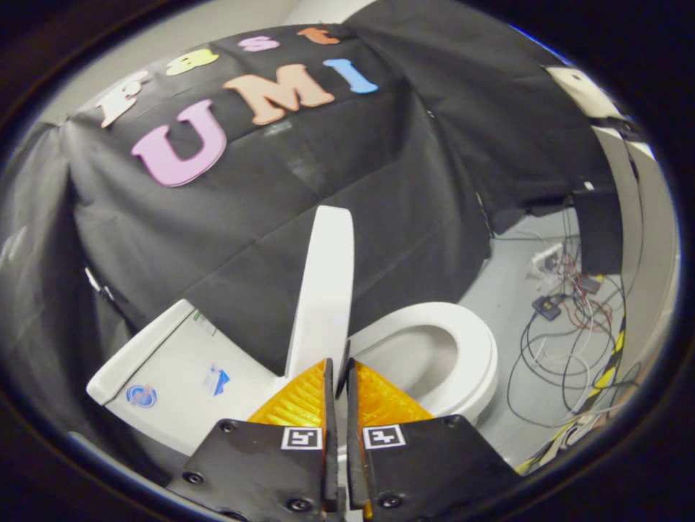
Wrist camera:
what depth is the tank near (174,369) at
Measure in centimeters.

~25.4 cm

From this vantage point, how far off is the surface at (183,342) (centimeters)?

~31.8 cm

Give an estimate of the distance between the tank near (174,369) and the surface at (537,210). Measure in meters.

~1.415 m

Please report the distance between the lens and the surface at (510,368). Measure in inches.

~17.8 in

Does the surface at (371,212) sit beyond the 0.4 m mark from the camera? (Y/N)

Y

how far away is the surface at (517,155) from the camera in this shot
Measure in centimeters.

~75.4 cm

